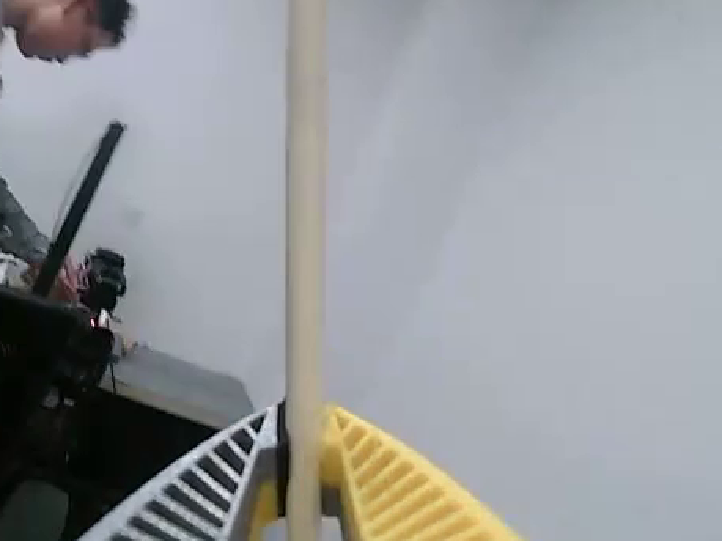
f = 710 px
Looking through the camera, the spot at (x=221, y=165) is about 1.83 m away.
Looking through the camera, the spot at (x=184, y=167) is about 1.82 m away.
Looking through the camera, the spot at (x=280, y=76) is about 1.86 m away.
